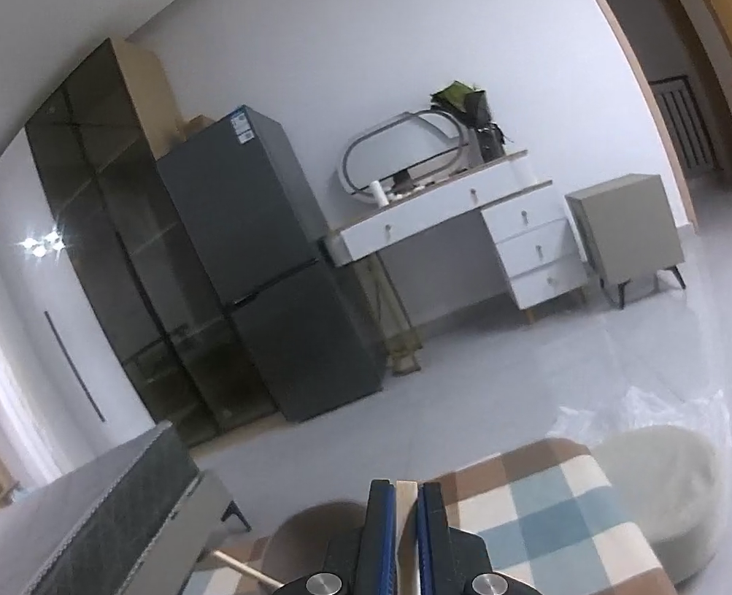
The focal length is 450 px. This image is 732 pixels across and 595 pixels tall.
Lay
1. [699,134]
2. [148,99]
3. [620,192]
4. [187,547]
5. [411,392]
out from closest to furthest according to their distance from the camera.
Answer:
1. [187,547]
2. [620,192]
3. [411,392]
4. [148,99]
5. [699,134]

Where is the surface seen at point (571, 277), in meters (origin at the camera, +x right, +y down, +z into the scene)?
(0.872, -0.108, 1.800)

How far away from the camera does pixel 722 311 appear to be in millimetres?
1189

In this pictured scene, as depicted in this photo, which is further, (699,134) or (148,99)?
(699,134)

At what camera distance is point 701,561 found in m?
0.435

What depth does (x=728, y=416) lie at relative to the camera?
2.438 ft

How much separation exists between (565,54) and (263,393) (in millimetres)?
2325

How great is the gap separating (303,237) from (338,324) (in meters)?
0.397

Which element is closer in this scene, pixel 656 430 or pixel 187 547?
pixel 656 430

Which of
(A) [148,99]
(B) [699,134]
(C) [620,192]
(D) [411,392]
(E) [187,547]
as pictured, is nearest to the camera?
(E) [187,547]

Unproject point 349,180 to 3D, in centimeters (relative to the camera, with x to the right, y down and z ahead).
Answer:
(-8.7, -59.6, 224.4)

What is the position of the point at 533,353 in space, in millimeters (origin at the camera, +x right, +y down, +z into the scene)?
(631, 201, 1616)

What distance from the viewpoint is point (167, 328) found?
2136 millimetres

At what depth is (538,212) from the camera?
5.802ft

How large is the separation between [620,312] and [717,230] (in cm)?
109.6

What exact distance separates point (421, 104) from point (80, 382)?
2.457 meters

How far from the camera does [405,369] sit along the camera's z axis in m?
2.034

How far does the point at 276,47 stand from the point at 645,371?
230.6 cm

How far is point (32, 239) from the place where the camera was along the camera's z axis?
217.3cm

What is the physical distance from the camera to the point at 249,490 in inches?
61.83

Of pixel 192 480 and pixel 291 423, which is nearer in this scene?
pixel 192 480

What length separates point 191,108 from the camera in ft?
7.552

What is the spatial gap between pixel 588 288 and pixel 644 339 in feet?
2.353
